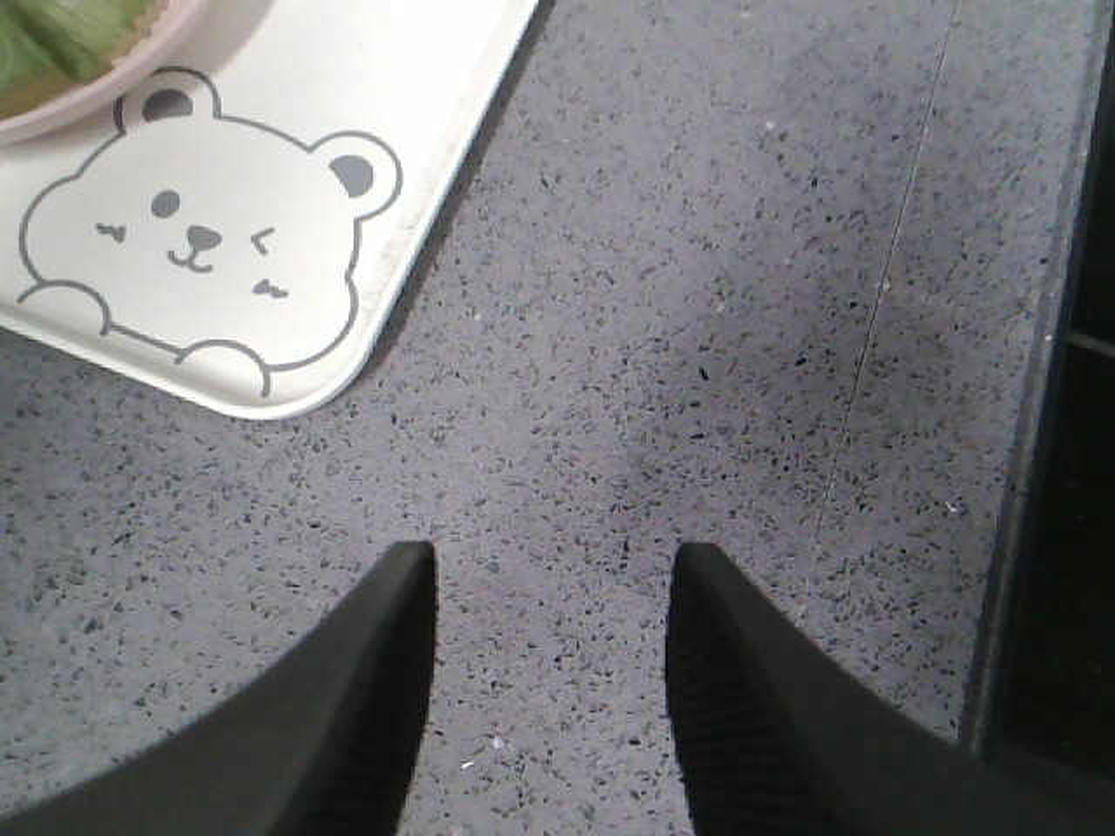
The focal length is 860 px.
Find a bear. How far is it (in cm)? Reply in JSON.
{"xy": [206, 227], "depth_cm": 29.1}
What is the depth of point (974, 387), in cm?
29.1
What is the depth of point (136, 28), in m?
0.30
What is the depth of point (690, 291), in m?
0.30
